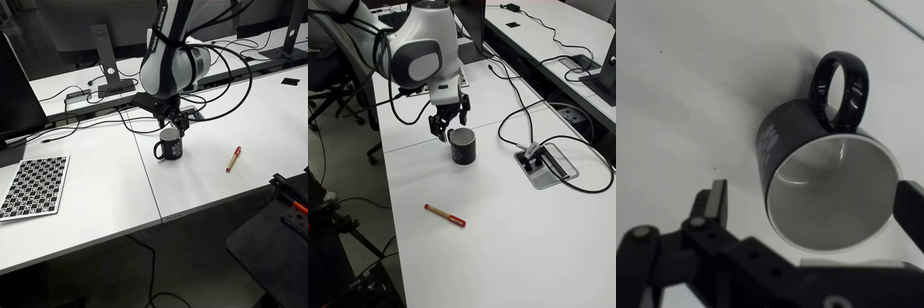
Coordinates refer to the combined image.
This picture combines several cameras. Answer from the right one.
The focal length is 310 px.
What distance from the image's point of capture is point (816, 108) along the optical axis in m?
0.23

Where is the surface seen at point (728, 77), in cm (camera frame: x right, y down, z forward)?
(-3.3, -6.1, 25.2)

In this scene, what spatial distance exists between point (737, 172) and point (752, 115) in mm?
55

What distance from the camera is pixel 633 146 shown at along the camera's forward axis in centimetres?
26.2

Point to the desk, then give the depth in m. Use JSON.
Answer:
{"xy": [662, 128], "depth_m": 0.260}

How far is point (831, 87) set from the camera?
0.869 feet

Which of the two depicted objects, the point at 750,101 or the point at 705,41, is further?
the point at 750,101

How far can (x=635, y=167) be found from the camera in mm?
269

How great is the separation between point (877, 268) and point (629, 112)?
224 millimetres

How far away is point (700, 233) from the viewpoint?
10.8 centimetres

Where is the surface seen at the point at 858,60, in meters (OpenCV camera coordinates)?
(0.053, -0.056, 0.191)

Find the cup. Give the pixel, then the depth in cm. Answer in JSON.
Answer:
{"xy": [833, 193], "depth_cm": 26.3}

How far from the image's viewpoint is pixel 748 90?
0.26 meters

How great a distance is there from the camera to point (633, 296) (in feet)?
0.26

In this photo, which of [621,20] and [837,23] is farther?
[837,23]

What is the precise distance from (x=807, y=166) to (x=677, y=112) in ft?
0.41

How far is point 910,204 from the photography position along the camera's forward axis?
0.499 feet

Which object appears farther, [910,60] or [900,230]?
[900,230]

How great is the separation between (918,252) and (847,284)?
0.967ft
